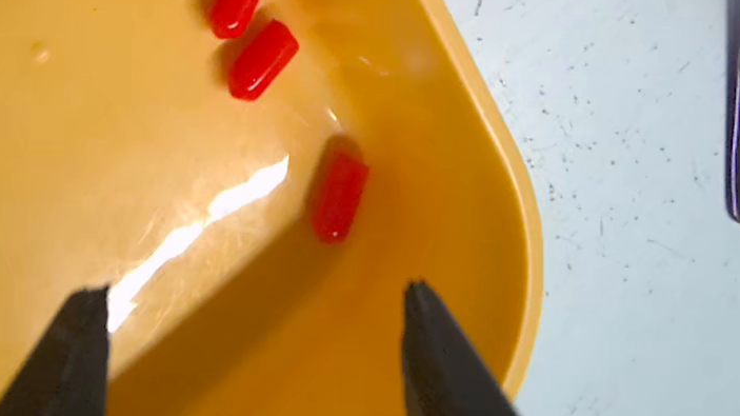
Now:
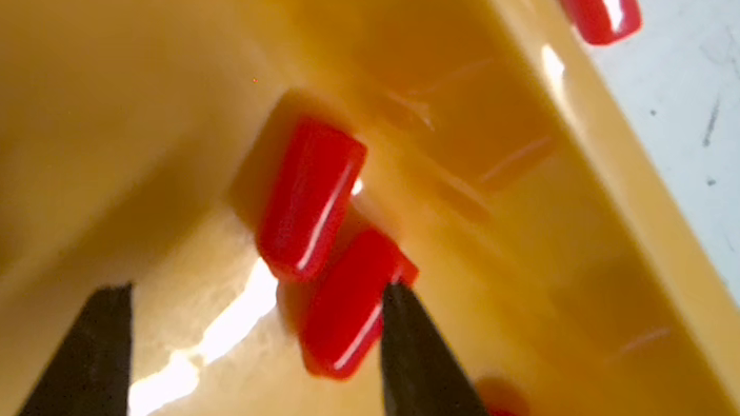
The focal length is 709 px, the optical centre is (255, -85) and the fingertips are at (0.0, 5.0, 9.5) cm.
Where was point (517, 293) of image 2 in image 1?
[364, 80]
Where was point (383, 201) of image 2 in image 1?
[284, 9]
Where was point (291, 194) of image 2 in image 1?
out of view
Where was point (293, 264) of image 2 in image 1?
[227, 33]
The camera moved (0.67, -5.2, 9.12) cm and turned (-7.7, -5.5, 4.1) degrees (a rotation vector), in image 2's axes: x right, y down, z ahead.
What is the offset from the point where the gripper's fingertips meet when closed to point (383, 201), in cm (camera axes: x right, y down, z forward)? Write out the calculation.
Same point in image 1: (284, 9)
Lens distortion: small
Corrected for the turn = (284, 9) rotated by (7.7, 5.5, -4.1) degrees = (355, -91)
Disparity in y = -91 − 201 = -292 px
Pixels from centre = -91 − (-85) = -6 px
Depth = (focal length × move down − pixels from centre × move ahead) ÷ disparity = (709 × (-5.2) − (-6) × 9.12) ÷ (-292) = (-3686.8 − (-54.72)) ÷ (-292) = -3632.08 ÷ (-292) = 12.4 cm
Right of the camera ≈ 2.3 cm
Down from the camera ≈ 4.7 cm
Offset = (right, down, depth) − fingertips = (2.3, 4.7, 12.4) − (0.0, 5.0, 9.5) = (2.3, -0.3, 2.9) cm
If I closed now, would that point be between the fingertips? no
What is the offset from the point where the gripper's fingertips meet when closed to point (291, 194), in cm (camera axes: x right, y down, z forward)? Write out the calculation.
Same point in image 1: out of view, so can't triangulate
Depth ≈ 11.9 cm
Right of the camera ≈ 0.6 cm
Down from the camera ≈ 4.4 cm
Offset = (right, down, depth) − fingertips = (0.6, 4.4, 11.9) − (0.0, 5.0, 9.5) = (0.6, -0.6, 2.4) cm
If I closed now, would that point be between the fingertips? no
